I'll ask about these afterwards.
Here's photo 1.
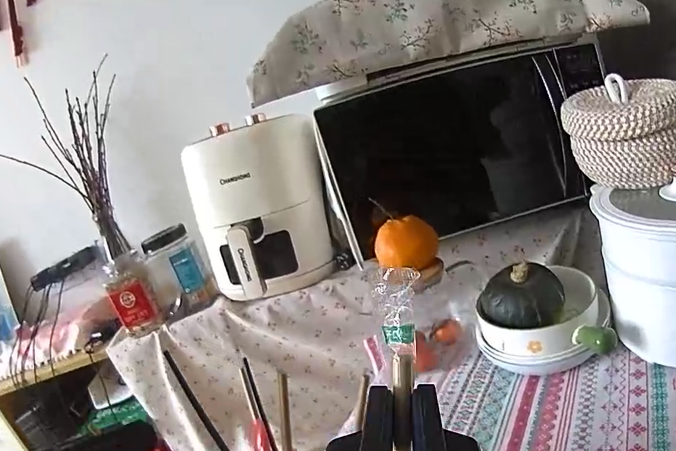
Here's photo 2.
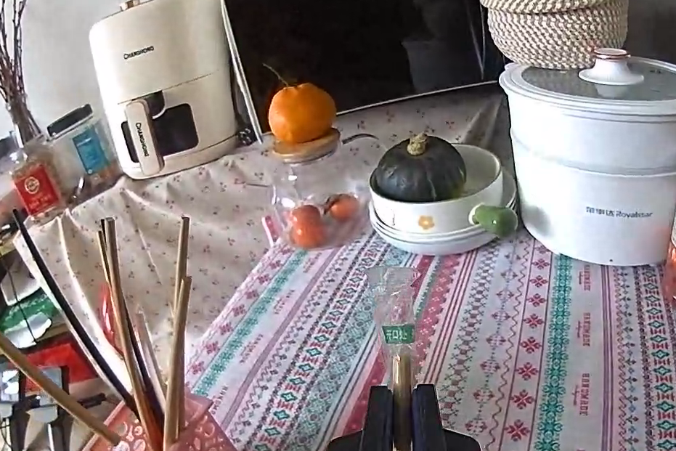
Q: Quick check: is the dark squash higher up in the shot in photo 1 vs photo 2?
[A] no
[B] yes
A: A
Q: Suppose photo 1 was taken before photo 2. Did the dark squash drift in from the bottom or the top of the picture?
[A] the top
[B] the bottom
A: B
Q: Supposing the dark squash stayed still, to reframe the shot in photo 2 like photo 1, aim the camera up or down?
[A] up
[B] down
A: A
